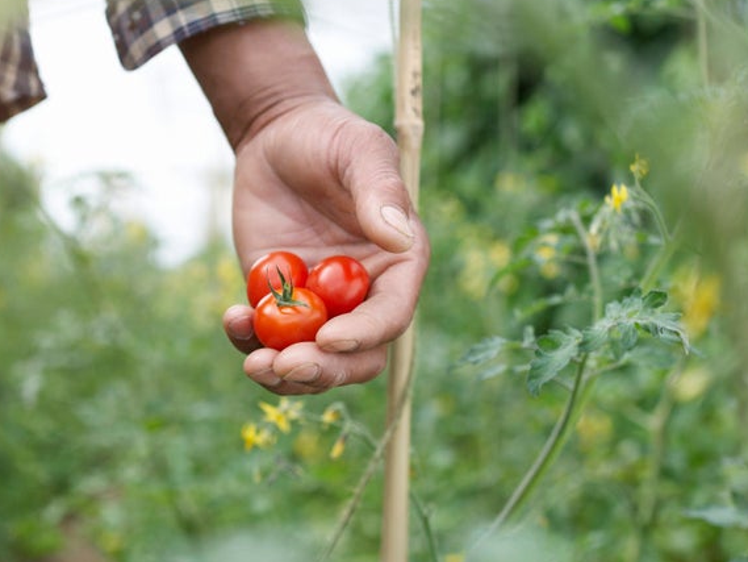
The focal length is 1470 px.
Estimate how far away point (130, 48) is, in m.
0.782
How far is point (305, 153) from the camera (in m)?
0.706
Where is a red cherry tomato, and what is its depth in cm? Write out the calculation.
Pixel: (288, 317)
Edge pixels: (255, 329), (324, 306)
Size in pixels = sqrt((324 - 255)^2 + (329 - 306)^2) = 73 px
Actual size ≈ 3.4 cm
Distance = focal length * actual size / size in pixels = 1470 * 3.4 / 73 = 68.5 cm
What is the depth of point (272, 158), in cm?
73.7
